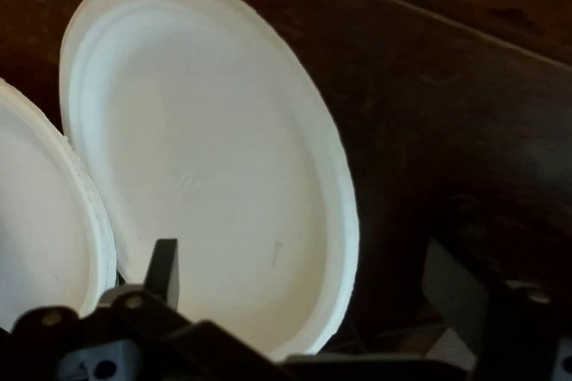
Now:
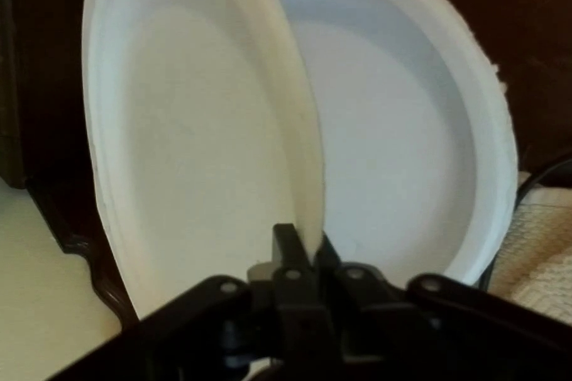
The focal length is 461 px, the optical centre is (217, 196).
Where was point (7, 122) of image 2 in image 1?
out of view
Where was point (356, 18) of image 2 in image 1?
[0, 110]
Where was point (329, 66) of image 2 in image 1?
[0, 144]
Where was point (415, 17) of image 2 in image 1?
[21, 105]
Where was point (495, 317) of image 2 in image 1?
on the gripper
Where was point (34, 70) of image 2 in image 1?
out of view
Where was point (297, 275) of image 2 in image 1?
on the gripper
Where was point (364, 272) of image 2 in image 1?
on the gripper
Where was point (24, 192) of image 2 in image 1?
out of view
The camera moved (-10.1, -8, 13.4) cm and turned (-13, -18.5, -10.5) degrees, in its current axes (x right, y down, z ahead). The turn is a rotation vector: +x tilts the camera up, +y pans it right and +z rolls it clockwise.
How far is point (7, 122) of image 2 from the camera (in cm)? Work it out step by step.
Same point in image 1: out of view, so can't triangulate
Estimated depth ≈ 39.5 cm
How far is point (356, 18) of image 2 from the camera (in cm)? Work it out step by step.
Same point in image 1: (0, 110)
Lens distortion: small
With the camera's turn undone = (0, 110) rotated by (13, 18.5, 10.5) degrees = (181, -18)
Shift in x = 181 - 356 = -175 px
Pixels from centre = 181 - 217 = -36 px
Depth = (focal length · move right - pixels from centre · move ahead) / shift = (461 · (-10.1) - (-36) · 13.4) / (-175) = (-4656.1 - (-482.4)) / (-175) = -4173.7 / (-175) = 23.8 cm
